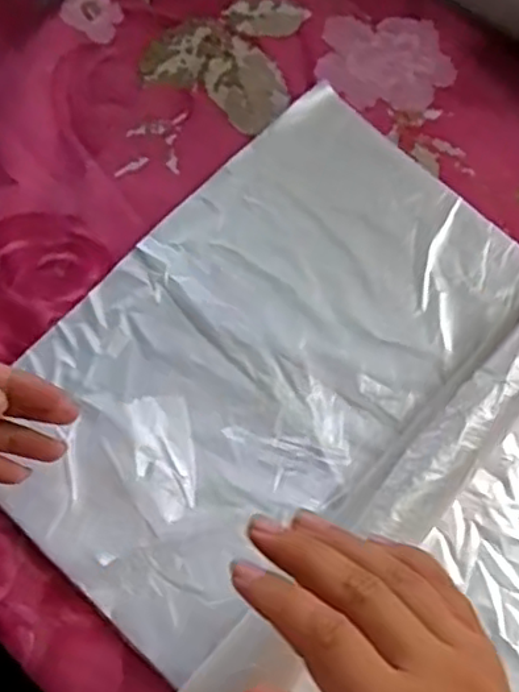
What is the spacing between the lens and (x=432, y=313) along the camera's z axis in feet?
1.357

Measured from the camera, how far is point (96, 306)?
41.2 cm

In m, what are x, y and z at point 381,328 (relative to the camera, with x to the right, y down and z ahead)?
(0.068, -0.009, 0.409)

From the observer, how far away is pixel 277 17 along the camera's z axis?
49.8 centimetres

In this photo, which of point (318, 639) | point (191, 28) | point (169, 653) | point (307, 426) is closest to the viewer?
point (318, 639)

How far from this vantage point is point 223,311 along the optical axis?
41.3cm

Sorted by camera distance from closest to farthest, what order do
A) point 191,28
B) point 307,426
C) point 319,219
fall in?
point 307,426 → point 319,219 → point 191,28

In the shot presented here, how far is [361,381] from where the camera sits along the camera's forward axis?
39.4 centimetres

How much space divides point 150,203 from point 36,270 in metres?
0.076

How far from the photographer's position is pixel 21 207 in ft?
1.442

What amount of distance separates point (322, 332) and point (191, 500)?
0.116m

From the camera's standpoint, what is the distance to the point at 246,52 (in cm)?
48.7

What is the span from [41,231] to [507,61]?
306 millimetres

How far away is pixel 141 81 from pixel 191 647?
33.5cm

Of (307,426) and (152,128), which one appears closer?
(307,426)

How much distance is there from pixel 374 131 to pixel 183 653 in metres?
0.314

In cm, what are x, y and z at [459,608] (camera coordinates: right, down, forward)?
(6.7, 8.8, 23.6)

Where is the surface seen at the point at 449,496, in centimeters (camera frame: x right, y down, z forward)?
(8.9, 7.0, 33.7)

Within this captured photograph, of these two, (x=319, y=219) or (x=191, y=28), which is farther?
(x=191, y=28)

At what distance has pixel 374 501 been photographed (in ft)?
1.093

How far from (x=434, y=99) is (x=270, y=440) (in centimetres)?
24.6

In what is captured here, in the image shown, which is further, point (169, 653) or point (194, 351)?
point (194, 351)

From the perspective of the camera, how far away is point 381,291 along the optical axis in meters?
0.418
